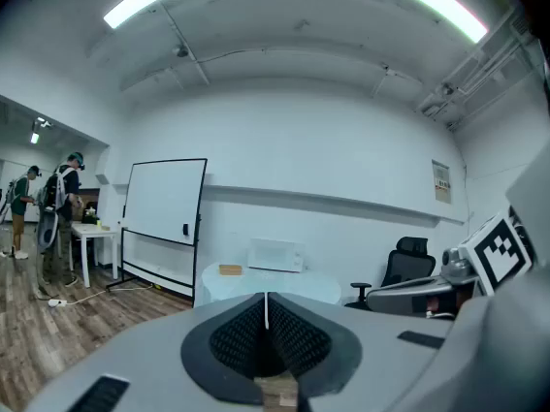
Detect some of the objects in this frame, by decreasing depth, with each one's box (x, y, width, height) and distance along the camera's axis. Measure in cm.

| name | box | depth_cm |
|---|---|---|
| whiteboard | [124, 159, 83, 87] | 143.5 |
| white microwave | [248, 238, 56, 34] | 115.6 |
| white table | [195, 263, 146, 44] | 91.9 |

